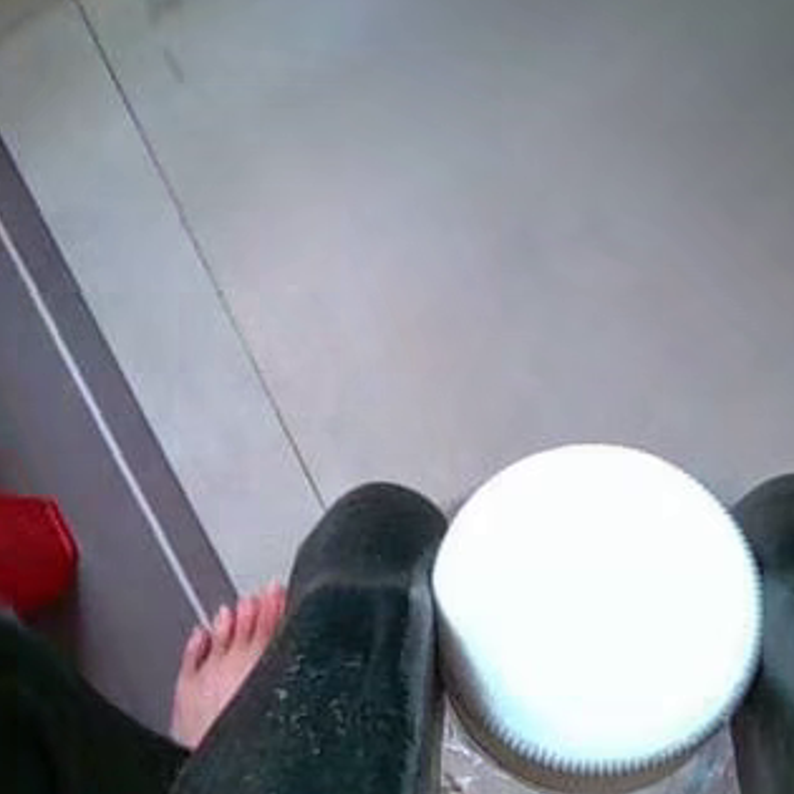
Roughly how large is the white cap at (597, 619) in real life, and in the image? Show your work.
True span ≈ 2.8 cm
Edges: (597, 447), (597, 792)
Apparent span = 792 - 447 = 345 px
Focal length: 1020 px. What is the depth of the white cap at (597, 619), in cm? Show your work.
Depth = focal length * true span / apparent span = 1020 * 2.8 / 345 = 8.3 cm
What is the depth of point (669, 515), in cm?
8.5
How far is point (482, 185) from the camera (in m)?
0.673
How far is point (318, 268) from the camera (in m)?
0.685
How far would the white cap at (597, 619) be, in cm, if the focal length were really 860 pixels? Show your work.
Depth = focal length * true span / apparent span = 860 * 2.8 / 345 = 7.0 cm
